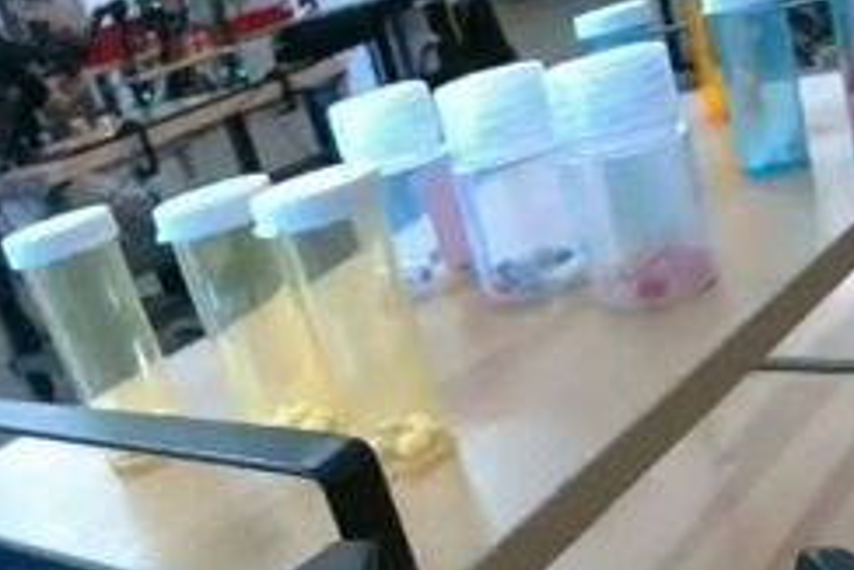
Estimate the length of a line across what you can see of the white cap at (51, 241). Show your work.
Actual size ≈ 2.7 cm
Opposite edges: (5, 257), (114, 221)
Apparent size = √((114 - 5)² + (257 - 221)²) = 115 px
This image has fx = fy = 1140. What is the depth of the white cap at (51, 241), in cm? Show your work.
Distance from the camera = focal length · actual size / apparent size = 1140 · 2.7 / 115 = 26.8 cm
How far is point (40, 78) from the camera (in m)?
3.569
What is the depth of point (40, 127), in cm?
358.8
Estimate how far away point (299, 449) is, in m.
0.176
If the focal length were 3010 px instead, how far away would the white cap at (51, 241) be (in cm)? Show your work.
Distance from the camera = focal length · actual size / apparent size = 3010 · 2.7 / 115 = 70.7 cm
